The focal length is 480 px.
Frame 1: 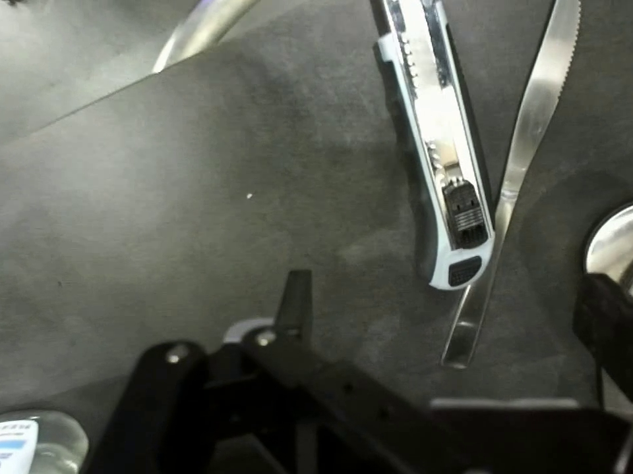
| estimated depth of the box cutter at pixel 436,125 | 23.0 cm |
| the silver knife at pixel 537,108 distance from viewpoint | 24.3 cm |
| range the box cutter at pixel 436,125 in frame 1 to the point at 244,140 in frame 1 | 9.6 cm |
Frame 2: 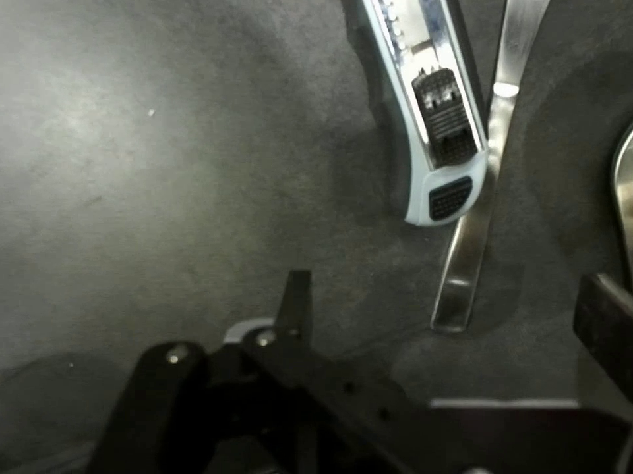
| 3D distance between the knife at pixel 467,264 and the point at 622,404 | 13.8 cm |
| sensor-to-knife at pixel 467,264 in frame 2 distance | 22.6 cm |
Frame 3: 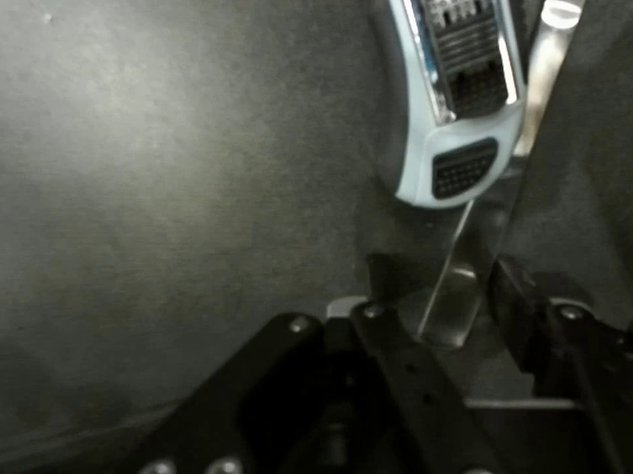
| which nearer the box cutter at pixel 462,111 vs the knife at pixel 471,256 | the box cutter |
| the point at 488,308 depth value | 17.5 cm |
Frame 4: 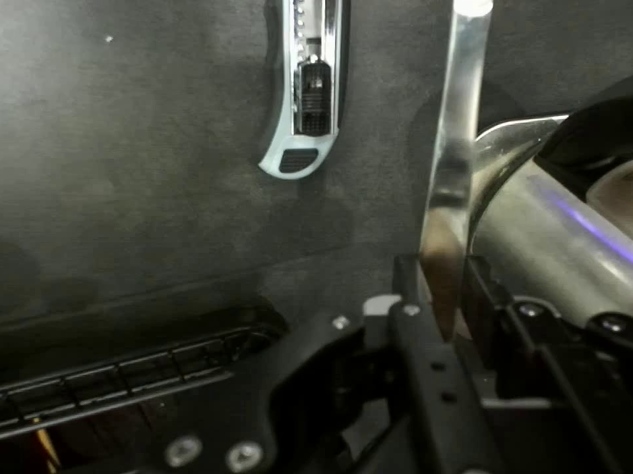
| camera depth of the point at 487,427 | 7.6 cm |
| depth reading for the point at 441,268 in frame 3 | 17.0 cm |
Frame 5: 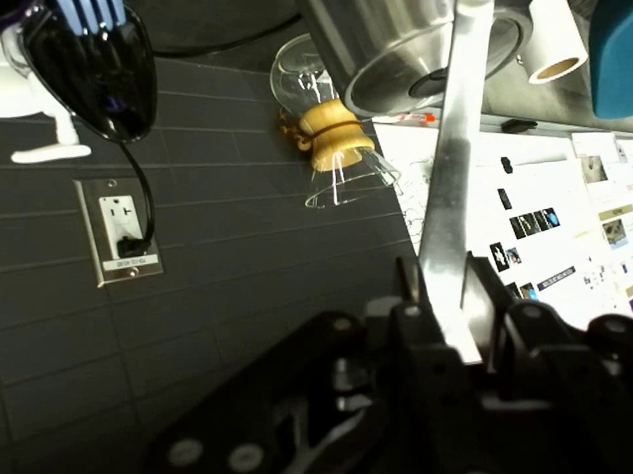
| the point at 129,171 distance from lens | 54.4 cm |
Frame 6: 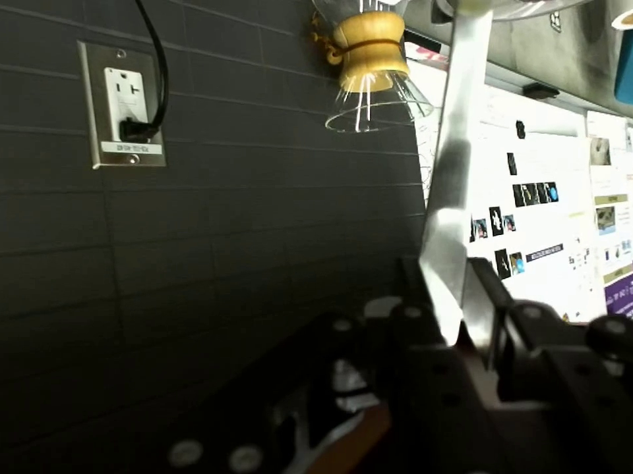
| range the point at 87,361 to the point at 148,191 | 15.5 cm |
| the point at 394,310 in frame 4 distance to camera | 12.6 cm |
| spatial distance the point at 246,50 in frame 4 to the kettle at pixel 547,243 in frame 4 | 17.9 cm |
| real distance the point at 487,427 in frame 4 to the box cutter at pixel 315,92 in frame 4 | 19.3 cm |
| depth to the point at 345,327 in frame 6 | 11.7 cm |
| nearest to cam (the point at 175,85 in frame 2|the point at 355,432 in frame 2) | the point at 355,432 in frame 2 |
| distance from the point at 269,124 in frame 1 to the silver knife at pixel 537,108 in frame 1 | 13.9 cm |
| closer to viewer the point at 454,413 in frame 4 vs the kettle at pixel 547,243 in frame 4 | the point at 454,413 in frame 4 |
